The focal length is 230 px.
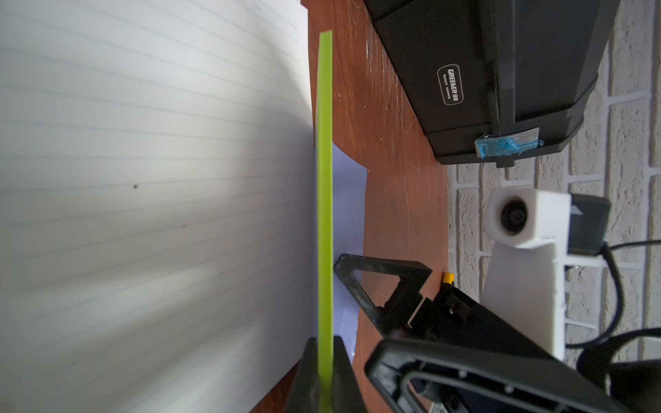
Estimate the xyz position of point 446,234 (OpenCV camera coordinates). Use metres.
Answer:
(0.260, 0.045, 0.500)

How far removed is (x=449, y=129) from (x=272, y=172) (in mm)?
304

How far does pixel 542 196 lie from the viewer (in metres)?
0.118

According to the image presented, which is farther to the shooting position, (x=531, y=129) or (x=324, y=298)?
(x=531, y=129)

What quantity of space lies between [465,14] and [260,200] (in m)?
0.227

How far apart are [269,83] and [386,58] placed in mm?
188

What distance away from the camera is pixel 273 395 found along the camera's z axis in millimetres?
139

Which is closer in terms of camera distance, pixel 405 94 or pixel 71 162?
pixel 71 162

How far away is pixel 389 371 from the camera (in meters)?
0.091

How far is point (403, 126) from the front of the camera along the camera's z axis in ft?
0.987

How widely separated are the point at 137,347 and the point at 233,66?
116mm

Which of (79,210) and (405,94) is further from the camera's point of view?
(405,94)

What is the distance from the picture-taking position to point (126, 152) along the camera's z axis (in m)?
0.078

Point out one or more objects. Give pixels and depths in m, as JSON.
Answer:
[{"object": "oval label", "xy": [451, 85], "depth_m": 0.264}]

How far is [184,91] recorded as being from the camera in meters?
0.091

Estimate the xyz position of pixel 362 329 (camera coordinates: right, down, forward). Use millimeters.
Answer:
(36, 107, 225)

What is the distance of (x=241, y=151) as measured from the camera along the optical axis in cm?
11.3

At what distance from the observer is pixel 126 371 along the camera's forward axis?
0.084m
